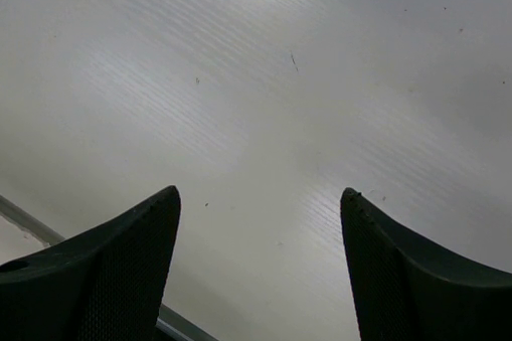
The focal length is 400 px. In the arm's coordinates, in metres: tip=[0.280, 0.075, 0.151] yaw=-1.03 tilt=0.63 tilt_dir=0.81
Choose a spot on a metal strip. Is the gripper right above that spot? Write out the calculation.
Metal strip: at (170, 323)
Spot straight below the gripper: (305, 122)
Offset right in the image ≈ -0.119 m
Offset up in the image ≈ -0.190 m
Image right, in the arm's axes = (cos(yaw), sin(yaw)) = (cos(-1.03), sin(-1.03)) = (0.515, -0.857)
Image up, in the arm's axes = (-sin(yaw), cos(yaw)) = (0.857, 0.515)
Move = offset right · image right + offset up · image up = -0.119 · (0.515, -0.857) + (-0.190) · (0.857, 0.515) = (-0.224, 0.004) m
Goal = tip + move = (0.280, 0.075) + (-0.224, 0.004) = (0.056, 0.079) m
Distance to move = √((-0.224)² + 0.004²) = 0.224 m
Lined up (within 0.02 m)? 0.224 ≥ 0.02, so no
